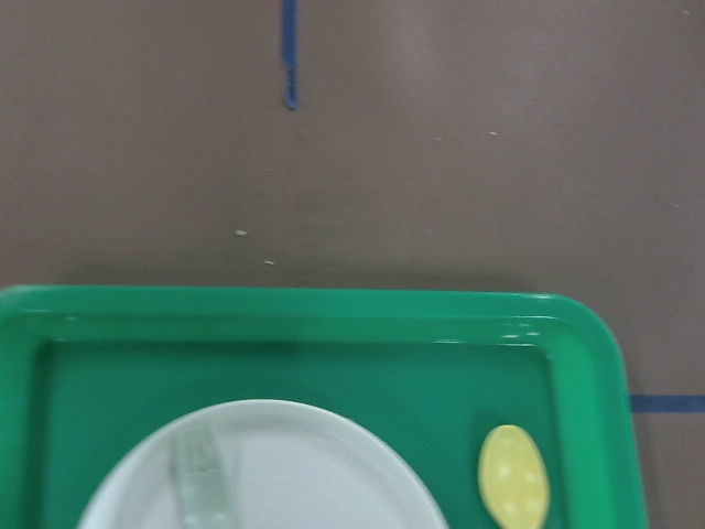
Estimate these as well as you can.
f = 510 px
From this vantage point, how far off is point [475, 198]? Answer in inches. I'd say 12.4 inches.
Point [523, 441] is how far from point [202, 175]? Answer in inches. roughly 9.4 inches
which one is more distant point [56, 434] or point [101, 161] My answer is point [101, 161].
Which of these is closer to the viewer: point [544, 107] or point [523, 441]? Point [523, 441] is nearer.
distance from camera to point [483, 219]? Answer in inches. About 12.3 inches from the camera.
